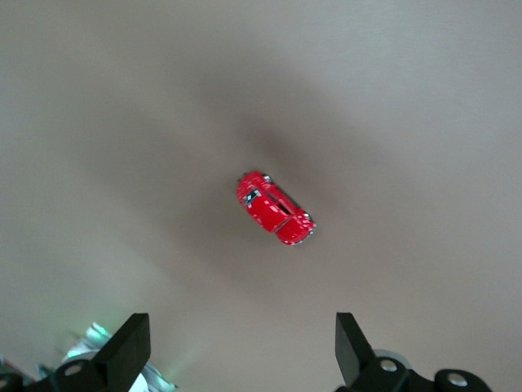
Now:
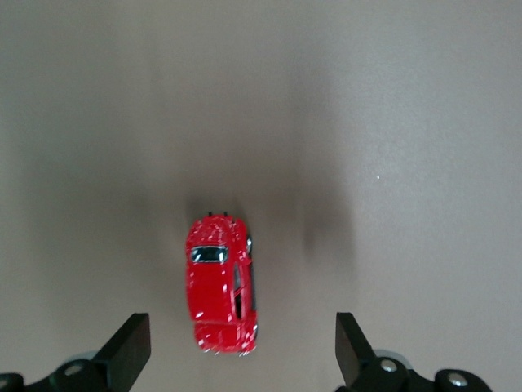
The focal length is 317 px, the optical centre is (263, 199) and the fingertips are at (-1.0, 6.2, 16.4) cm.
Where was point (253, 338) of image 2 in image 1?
[309, 221]
